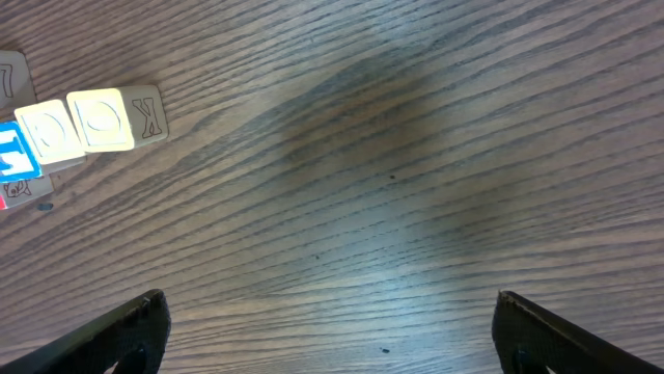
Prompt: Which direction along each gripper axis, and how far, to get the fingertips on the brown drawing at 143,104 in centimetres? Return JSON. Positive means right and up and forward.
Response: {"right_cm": -9.6, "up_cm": 3.7, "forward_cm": 10.2}

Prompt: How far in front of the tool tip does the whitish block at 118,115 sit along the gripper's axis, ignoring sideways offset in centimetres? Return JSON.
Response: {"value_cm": 8.8}

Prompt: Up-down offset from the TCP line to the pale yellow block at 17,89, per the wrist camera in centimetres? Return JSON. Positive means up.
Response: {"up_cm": 4.2}

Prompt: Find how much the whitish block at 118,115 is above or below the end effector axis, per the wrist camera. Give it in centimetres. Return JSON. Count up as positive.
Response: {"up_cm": 3.5}

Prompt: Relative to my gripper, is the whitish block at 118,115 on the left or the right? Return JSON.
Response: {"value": "left"}

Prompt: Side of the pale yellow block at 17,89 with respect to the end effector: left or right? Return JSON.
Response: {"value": "left"}

